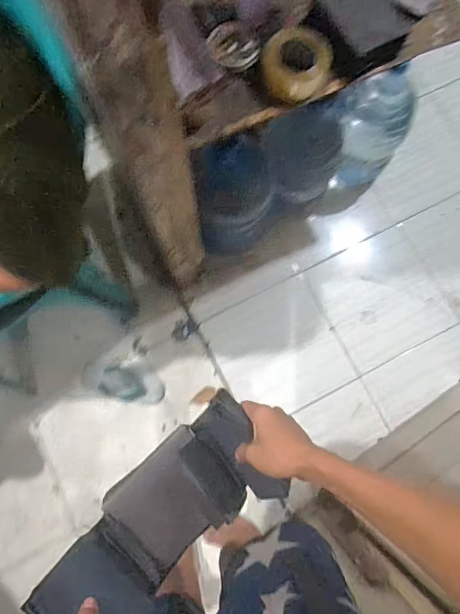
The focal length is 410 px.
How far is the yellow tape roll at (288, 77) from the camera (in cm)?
83.1
